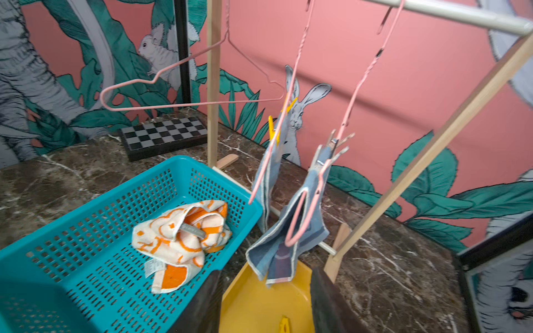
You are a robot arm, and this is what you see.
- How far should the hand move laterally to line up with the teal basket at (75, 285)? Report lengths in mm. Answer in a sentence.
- The TCP must translate sideways to align with the teal basket at (75, 285), by 334 mm to the left.
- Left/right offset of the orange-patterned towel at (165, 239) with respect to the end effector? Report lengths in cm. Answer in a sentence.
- For the fingers to line up with the orange-patterned towel at (165, 239), the hand should shift 20.4 cm to the left.
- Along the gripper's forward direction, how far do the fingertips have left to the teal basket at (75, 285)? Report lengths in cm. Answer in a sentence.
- The approach depth from the fingertips to the teal basket at (75, 285) is about 14.4 cm.
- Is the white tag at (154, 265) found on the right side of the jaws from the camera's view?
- no
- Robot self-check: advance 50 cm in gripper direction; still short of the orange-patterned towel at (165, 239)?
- no
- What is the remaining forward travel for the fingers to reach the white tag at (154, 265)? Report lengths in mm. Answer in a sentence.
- The white tag at (154, 265) lies ahead of the gripper tips, along the gripper axis, by 185 mm.
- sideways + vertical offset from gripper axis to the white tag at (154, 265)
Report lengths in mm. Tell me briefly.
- Go 217 mm to the left and 229 mm down.
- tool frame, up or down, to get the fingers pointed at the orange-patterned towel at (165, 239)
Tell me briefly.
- Move down.
